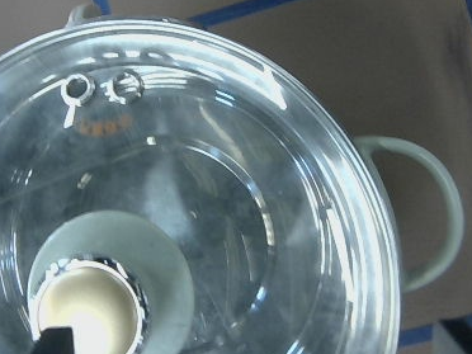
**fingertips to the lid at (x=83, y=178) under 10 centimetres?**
nope

